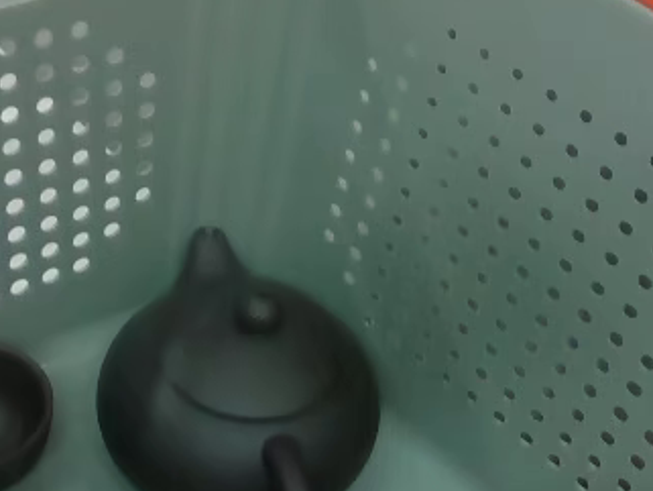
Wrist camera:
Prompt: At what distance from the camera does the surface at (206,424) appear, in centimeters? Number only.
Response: 33.5

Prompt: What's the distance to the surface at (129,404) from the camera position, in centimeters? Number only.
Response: 34.4

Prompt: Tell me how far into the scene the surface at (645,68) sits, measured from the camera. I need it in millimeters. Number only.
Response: 283

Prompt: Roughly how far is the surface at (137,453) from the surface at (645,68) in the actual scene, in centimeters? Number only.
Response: 16.9

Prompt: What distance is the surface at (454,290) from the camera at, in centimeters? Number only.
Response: 35.4

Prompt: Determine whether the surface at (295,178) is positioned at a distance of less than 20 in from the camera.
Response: yes

